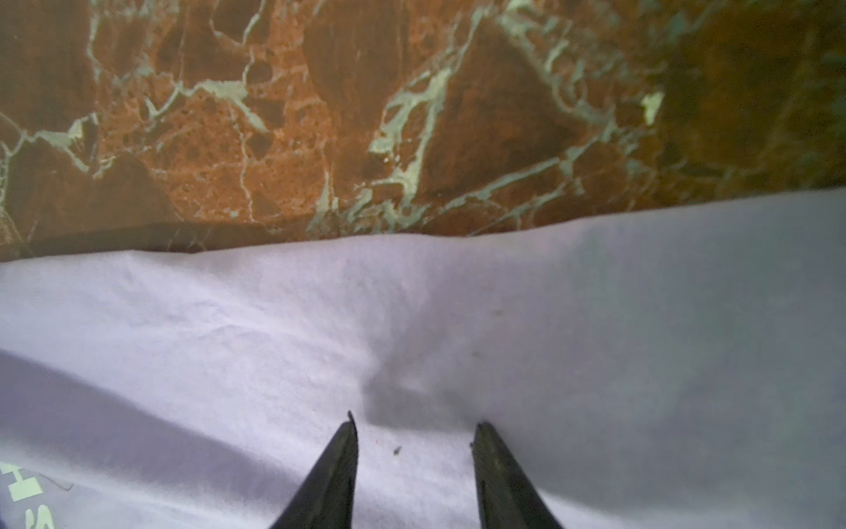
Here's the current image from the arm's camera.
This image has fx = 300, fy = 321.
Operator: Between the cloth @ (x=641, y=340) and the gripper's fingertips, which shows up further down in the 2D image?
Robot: The gripper's fingertips are further down in the 2D image.
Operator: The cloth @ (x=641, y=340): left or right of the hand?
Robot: Confirmed: right.
